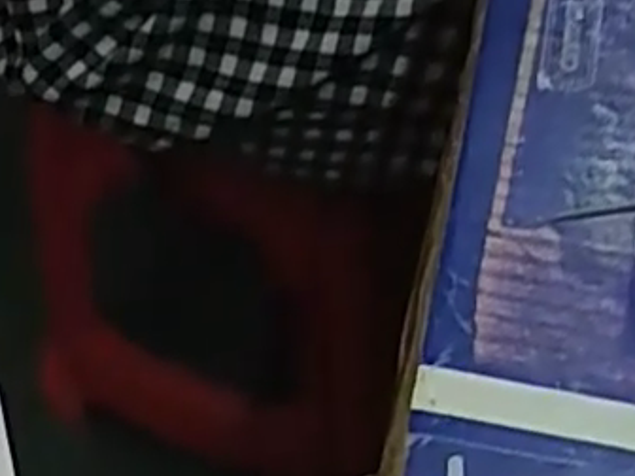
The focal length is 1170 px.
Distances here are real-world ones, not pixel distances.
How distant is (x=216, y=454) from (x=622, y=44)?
0.69 meters

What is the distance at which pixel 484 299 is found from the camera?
29.5 cm

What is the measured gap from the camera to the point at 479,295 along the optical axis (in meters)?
0.29

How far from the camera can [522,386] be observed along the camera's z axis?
0.28m

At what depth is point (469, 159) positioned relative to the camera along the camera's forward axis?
31.7 centimetres

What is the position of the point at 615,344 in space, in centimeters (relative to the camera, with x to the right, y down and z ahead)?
(7.3, 2.6, 28.8)

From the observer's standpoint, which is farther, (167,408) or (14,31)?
(167,408)

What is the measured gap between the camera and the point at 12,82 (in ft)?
1.89

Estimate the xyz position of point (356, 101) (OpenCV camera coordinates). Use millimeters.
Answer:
(19, -66, 565)

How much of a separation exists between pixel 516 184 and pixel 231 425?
673mm

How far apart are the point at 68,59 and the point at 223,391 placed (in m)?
0.45

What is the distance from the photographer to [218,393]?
95.0 cm

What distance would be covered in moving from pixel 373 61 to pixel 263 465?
1.645ft

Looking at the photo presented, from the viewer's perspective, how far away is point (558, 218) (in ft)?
1.02

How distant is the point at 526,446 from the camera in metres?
0.27

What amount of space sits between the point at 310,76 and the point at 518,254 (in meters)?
0.26

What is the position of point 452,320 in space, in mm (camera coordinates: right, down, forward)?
(34, 21, 293)

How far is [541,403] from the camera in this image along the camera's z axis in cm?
27.8

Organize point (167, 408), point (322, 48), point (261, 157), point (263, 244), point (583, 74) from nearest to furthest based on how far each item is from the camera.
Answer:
point (583, 74), point (322, 48), point (261, 157), point (263, 244), point (167, 408)

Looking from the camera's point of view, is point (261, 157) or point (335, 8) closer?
point (335, 8)

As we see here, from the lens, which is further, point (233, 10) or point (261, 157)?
point (261, 157)

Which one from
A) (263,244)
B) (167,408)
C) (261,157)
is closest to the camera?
(261,157)
